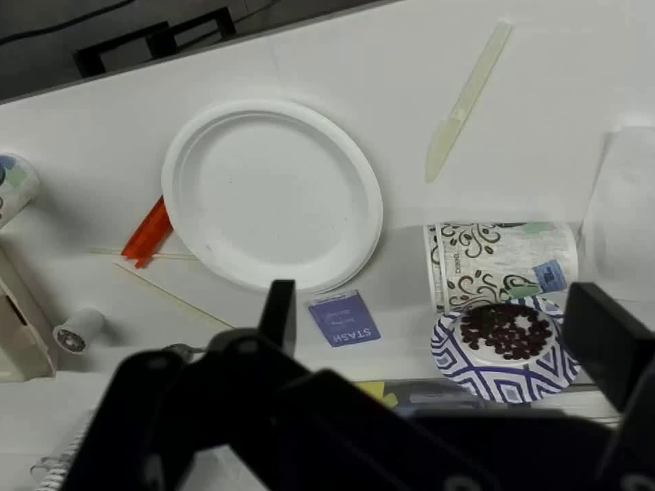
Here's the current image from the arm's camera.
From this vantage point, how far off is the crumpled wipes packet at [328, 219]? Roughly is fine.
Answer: not in view
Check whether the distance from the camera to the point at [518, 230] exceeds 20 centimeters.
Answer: yes
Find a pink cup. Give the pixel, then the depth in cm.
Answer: not found
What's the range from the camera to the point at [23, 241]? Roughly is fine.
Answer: 62 centimeters
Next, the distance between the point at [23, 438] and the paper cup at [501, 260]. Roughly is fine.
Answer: 90 centimeters
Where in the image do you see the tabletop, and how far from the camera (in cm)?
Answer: [398, 74], 43 centimeters
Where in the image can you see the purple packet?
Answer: [344, 319]
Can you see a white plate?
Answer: yes
